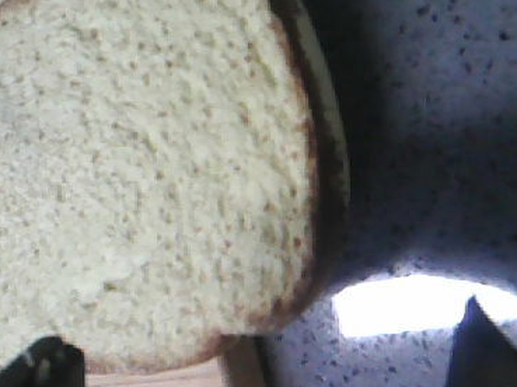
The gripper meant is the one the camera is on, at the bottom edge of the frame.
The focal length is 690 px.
From the fingertips, the distance to the bread at (x=135, y=129) comes to eight centimetres.
